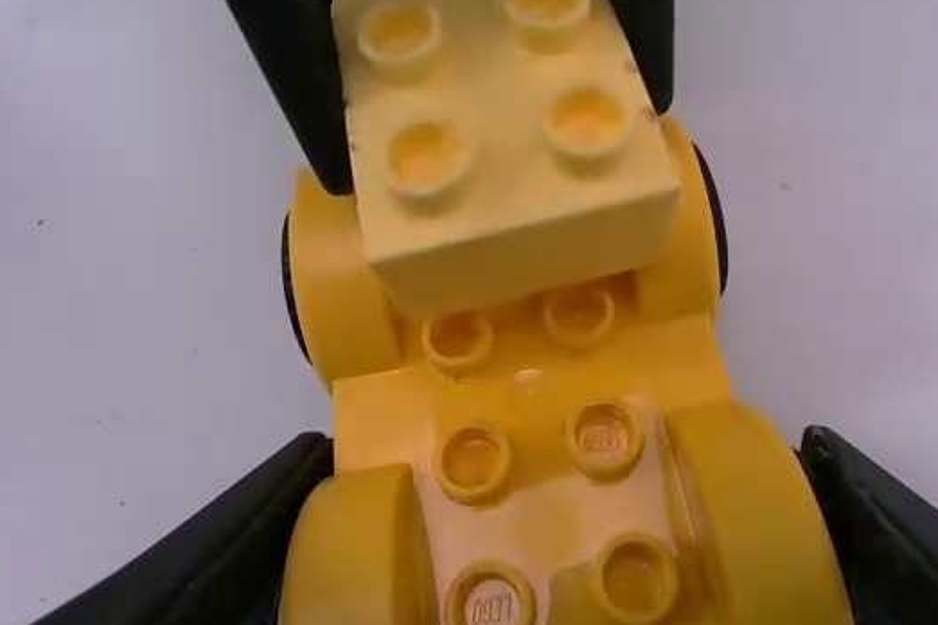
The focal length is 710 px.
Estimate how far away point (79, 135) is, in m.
0.14
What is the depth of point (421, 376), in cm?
9.1
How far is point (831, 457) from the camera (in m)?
0.08
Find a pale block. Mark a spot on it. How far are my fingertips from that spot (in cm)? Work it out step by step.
Where the fingertips would meet: pixel (564, 471), depth ≈ 9.5 cm
Pale block: pixel (504, 115), depth ≈ 7.5 cm
Forward = object depth − fingertip depth = 7.5 − 9.5 = -2.0 cm
Right of the fingertips ≈ -0.7 cm
Down from the fingertips ≈ -4.5 cm
Distance = √(forward² + right² + down²) = √((-2.0)² + (-0.7)² + (-4.5)²) = 5.0 cm
